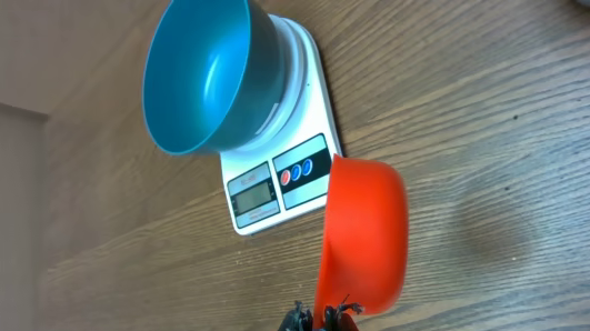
[request] Can u tell how long the orange scoop is
Tell me briefly.
[reply] 1.9 inches end to end.
[request] Across, is the orange scoop bigger than 2 inches? Answer yes or no.
[reply] no
[request] How far does the orange scoop lie from the point of view of this shot? Tell me briefly.
[reply] About 4.3 inches.
[request] how far away is the scale from the camera in this shot
Answer in a sentence.
[reply] The scale sits about 14.4 inches away.
